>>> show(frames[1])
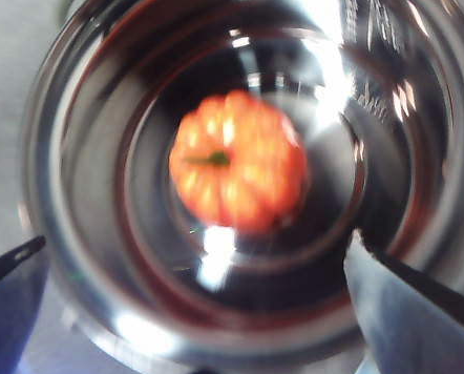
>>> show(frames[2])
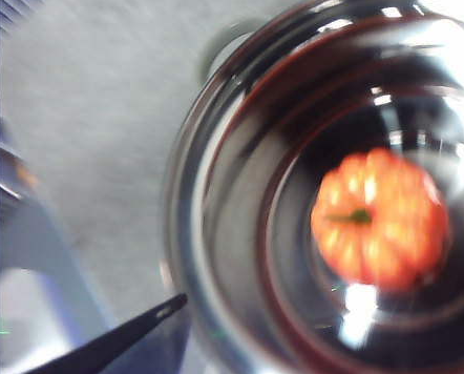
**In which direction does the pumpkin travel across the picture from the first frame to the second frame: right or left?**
Right

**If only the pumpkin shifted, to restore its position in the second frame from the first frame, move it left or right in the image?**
Right

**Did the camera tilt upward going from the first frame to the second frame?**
Yes

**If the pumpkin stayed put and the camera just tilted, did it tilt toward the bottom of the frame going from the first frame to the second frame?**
No

